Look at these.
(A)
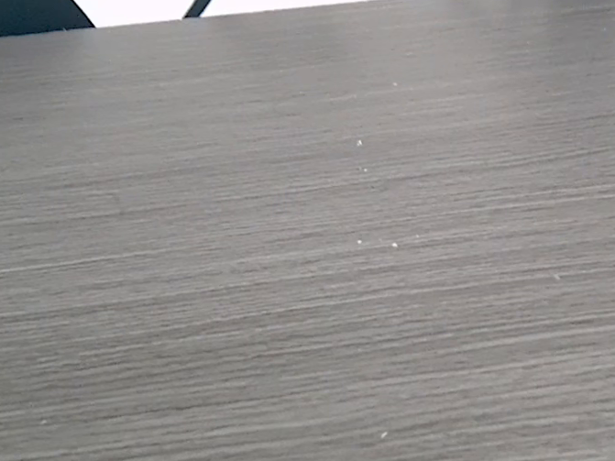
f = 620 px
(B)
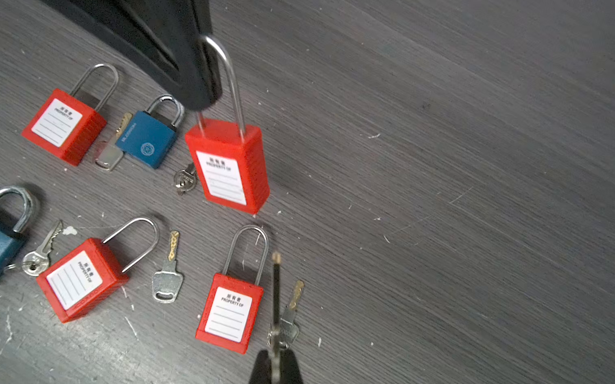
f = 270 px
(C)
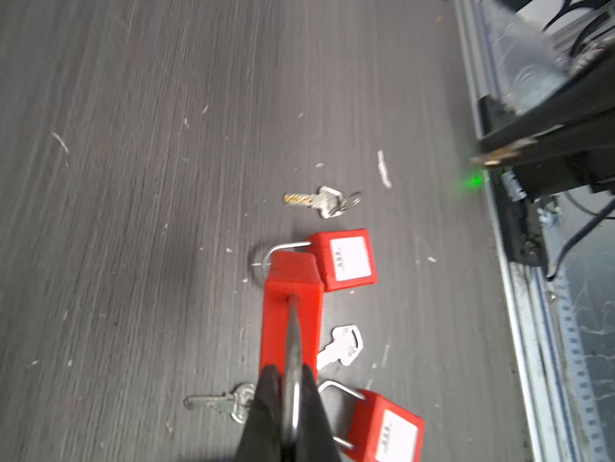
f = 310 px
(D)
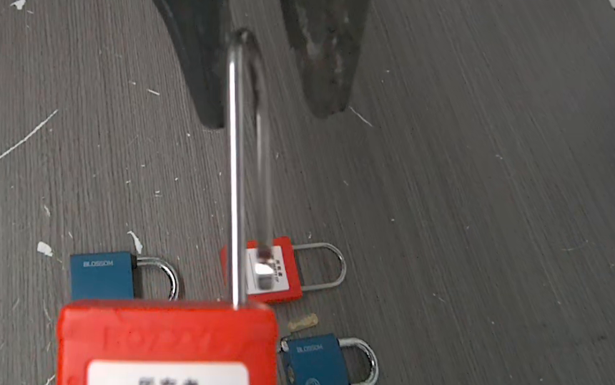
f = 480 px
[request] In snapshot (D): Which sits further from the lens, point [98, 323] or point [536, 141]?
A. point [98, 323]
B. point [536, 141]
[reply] B.
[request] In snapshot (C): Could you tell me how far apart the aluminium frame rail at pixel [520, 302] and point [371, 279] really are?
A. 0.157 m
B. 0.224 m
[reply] B.
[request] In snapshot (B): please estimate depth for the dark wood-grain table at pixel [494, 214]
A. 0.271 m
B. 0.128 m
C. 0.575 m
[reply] A.
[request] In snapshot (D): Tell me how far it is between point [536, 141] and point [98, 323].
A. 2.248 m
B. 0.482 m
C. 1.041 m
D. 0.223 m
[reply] B.
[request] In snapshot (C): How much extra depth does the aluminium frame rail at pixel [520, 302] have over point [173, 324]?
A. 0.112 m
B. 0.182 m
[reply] B.
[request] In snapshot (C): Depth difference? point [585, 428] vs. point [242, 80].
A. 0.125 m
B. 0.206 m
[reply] A.
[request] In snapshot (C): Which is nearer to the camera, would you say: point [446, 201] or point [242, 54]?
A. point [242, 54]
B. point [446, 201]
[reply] A.
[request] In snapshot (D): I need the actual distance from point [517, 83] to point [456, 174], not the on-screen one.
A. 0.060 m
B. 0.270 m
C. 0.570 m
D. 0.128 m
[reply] D.
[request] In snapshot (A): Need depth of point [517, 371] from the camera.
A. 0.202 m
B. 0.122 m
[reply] A.
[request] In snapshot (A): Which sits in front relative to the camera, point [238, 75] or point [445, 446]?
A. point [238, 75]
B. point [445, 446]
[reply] B.
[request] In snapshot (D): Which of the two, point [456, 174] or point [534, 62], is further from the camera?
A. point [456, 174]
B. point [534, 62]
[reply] B.
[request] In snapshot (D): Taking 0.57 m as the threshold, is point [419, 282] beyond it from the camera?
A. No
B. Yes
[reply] A.
